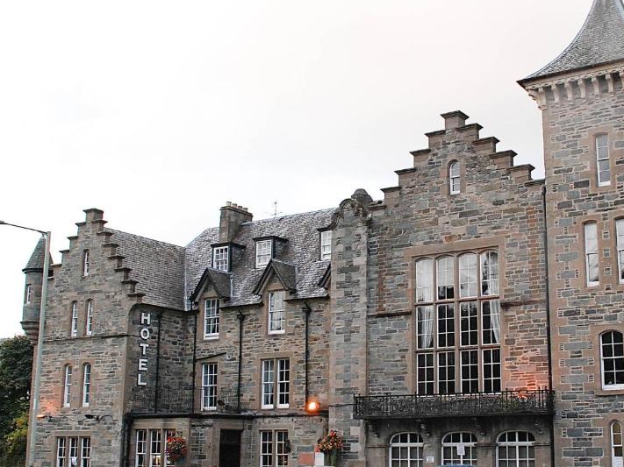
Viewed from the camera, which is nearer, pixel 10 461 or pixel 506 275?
pixel 506 275

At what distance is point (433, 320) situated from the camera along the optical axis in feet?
105

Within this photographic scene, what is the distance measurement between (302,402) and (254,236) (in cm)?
956

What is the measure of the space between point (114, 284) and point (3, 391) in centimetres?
1895

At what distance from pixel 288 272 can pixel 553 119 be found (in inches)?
512

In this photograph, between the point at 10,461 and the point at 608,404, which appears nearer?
the point at 608,404

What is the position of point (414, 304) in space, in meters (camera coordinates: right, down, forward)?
(3.75, 2.60, 32.53)

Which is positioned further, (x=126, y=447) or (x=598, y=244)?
(x=126, y=447)

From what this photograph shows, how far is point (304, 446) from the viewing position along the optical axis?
3524 centimetres

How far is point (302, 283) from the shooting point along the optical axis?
3766 centimetres

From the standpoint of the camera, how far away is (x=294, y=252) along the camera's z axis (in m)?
39.8

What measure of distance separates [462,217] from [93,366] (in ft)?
59.0

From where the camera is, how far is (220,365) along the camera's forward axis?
39.0 meters

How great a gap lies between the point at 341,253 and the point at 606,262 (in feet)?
33.5

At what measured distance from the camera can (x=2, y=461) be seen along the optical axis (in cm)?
4195

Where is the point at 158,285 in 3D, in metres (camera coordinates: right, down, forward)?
(-6.96, 2.36, 40.91)

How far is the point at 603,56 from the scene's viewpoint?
3041 centimetres

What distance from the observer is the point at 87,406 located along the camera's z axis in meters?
39.6

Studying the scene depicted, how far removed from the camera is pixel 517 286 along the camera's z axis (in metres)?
30.4

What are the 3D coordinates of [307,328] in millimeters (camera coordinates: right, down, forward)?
(-175, 3862, 36409)

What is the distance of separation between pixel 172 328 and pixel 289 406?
281 inches
